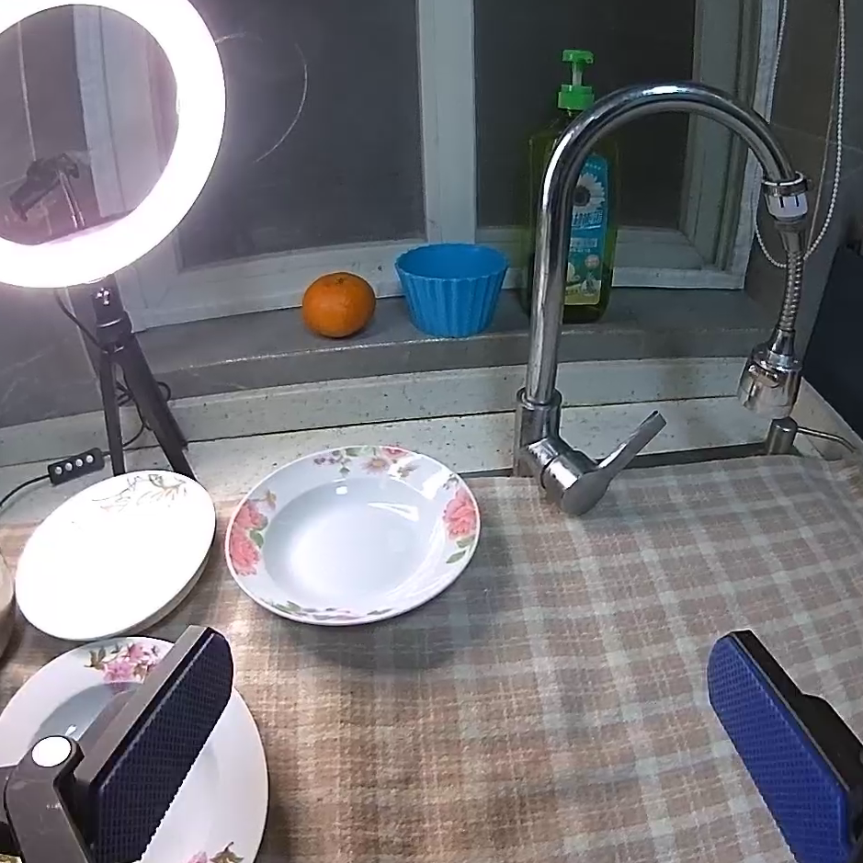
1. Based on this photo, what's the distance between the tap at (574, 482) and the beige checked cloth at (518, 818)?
23.6 cm.
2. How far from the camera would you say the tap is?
41.0 cm.
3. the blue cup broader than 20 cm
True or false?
False.
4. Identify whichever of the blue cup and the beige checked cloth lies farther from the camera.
The blue cup.
